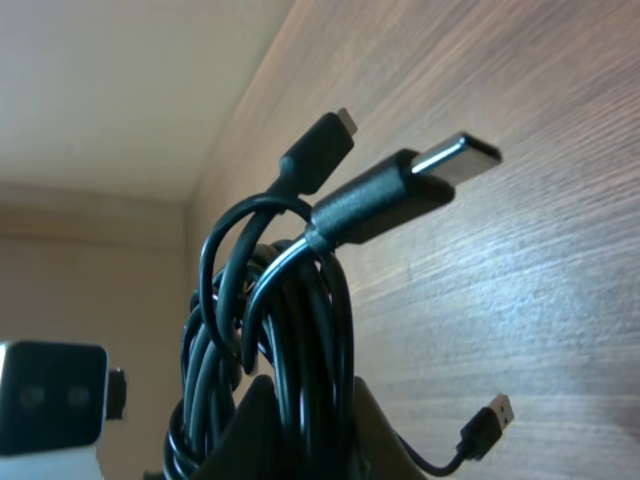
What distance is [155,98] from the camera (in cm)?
67.7

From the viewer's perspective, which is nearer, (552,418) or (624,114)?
(624,114)

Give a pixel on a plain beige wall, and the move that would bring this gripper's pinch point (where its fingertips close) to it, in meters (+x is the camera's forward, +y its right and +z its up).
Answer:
[54,80], offset (0.523, -0.385, 0.266)

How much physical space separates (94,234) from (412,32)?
0.807m

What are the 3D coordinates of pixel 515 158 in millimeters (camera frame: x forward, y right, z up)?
(241, 109, 46)

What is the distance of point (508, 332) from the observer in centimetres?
23.8

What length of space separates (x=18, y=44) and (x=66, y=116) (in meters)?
0.148

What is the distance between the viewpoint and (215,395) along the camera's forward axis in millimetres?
101

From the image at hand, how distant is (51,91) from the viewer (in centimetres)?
63.6

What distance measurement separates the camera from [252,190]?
61.2 cm

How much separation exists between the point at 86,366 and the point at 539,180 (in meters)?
0.236

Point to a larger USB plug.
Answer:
(426, 171)

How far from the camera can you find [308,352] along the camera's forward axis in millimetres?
80

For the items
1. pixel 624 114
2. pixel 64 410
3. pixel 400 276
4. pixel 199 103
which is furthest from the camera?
pixel 199 103

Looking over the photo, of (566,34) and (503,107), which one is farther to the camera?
(503,107)

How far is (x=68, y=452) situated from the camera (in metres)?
0.168

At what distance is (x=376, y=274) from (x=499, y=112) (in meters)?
0.151

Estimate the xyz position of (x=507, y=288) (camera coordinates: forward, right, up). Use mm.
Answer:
(241, 104, -27)

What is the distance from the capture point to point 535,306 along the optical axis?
0.226 meters
